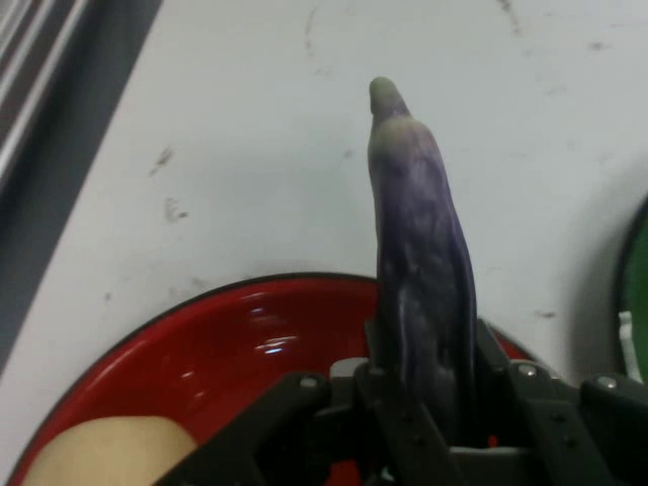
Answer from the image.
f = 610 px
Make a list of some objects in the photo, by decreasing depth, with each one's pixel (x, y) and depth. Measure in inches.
- red bowl: [197, 363]; 10.5 in
- pale yellow potato: [111, 451]; 8.4 in

